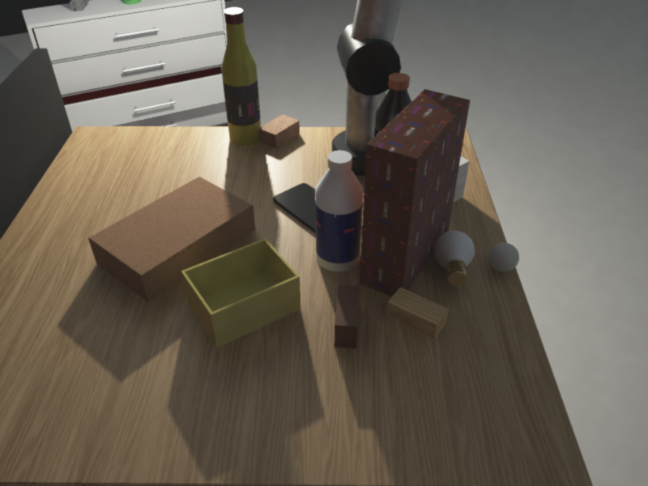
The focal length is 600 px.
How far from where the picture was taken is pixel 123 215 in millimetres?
927

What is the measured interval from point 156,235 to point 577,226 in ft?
6.172

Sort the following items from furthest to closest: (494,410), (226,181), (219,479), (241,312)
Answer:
(226,181) → (241,312) → (494,410) → (219,479)

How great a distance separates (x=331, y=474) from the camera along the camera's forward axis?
1.957 ft

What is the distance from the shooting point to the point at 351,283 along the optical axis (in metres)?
0.809

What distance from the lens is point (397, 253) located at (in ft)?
2.423

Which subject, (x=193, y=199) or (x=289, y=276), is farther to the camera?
(x=193, y=199)

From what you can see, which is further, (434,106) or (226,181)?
(226,181)

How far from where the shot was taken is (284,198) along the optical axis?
947mm

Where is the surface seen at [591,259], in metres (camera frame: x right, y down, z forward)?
(0.950, 0.059, 2.123)

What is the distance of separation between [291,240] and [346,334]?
21.8cm

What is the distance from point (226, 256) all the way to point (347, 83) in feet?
1.196

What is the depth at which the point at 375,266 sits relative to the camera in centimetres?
77.1

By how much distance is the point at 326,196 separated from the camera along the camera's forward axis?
0.756 m

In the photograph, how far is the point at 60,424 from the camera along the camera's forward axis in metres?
0.641

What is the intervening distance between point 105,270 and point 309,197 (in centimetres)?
32.4

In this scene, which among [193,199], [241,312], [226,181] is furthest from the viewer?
[226,181]

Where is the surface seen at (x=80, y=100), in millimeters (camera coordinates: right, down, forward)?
(-962, -565, 2365)

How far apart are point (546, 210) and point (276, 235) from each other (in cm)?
174.4

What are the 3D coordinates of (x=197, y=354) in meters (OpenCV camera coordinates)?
(-0.151, 0.133, 0.714)

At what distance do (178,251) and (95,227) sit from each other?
0.644ft

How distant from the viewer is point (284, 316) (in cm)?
76.1

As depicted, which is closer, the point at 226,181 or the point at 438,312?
the point at 438,312
